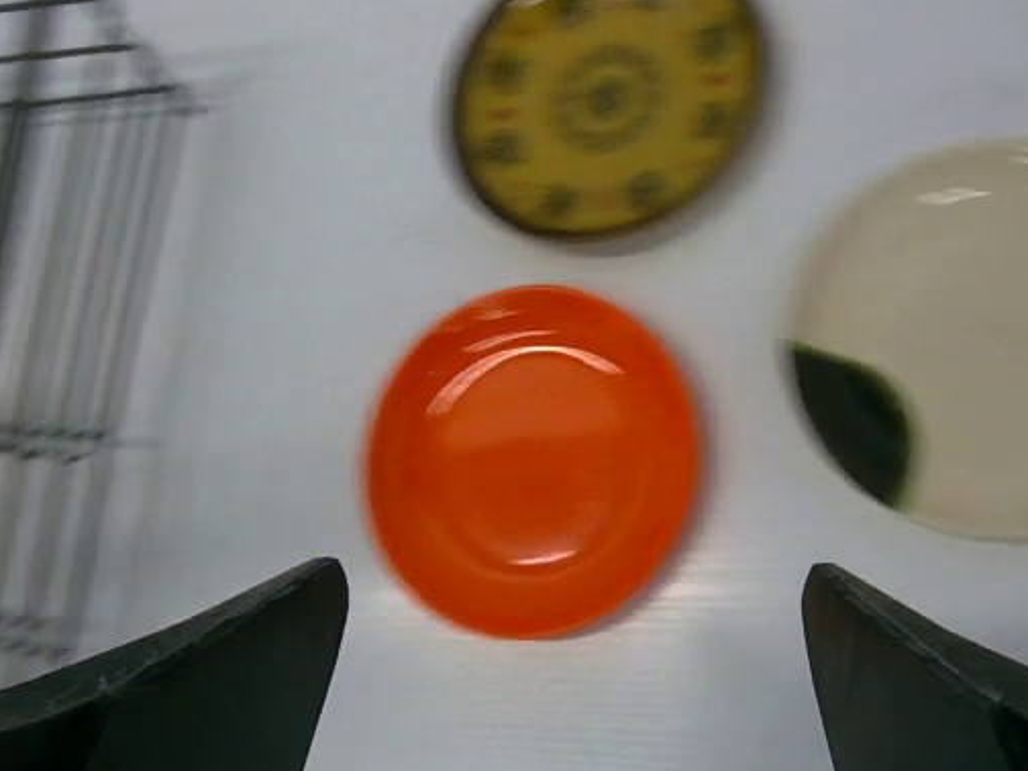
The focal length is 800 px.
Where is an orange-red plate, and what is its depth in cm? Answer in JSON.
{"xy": [531, 457], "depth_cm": 34.8}
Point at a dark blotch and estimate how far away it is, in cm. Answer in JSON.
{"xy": [857, 425], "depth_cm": 30.5}
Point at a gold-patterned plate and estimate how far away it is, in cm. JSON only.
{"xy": [608, 86], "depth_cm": 36.9}
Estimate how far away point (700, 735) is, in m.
0.31
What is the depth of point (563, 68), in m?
0.38
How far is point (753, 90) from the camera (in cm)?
34.4
